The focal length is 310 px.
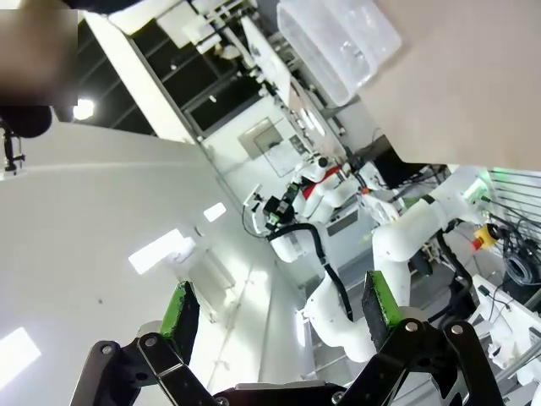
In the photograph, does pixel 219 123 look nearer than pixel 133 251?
No

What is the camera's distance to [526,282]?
0.695 meters

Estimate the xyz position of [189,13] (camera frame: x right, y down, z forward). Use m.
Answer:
(-1.491, -3.602, 4.682)

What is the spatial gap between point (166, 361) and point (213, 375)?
9.573 ft

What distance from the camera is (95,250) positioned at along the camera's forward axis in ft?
7.763

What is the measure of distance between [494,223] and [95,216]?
117.07 inches

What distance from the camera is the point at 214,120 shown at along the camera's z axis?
5.303 meters

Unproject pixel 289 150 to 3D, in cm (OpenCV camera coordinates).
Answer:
(32.7, -105.1, 535.2)

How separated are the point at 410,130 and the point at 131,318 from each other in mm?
2443

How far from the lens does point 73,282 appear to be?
78.24 inches

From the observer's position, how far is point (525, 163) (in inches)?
14.87

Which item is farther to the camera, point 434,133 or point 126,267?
point 126,267

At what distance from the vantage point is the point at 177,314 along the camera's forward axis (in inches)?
4.30

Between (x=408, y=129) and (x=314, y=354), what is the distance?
4399mm

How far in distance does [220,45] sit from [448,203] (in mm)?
5267

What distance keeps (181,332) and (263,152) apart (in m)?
5.390

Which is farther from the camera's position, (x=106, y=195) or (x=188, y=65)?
(x=188, y=65)

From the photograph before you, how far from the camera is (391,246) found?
80.1cm

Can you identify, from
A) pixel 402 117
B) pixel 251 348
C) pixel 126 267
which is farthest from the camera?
pixel 251 348

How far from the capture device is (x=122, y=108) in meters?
4.584

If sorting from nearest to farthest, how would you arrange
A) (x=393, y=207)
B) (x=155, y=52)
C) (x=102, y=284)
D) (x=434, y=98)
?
(x=434, y=98) → (x=393, y=207) → (x=102, y=284) → (x=155, y=52)

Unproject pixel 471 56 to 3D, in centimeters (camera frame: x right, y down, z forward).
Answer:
(30.8, -23.6, 35.7)

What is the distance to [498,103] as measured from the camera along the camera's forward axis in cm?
36.6
